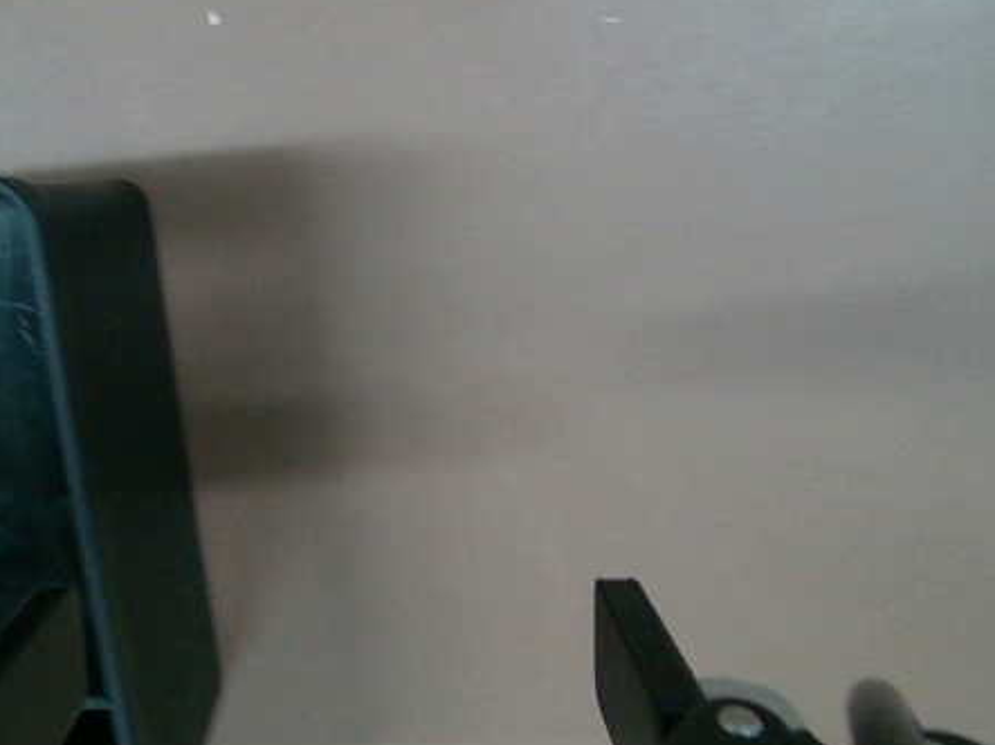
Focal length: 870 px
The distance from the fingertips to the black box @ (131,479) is 11.9cm.
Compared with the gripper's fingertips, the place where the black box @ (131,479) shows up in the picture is higher.
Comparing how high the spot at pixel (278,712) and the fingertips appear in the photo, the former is lower.
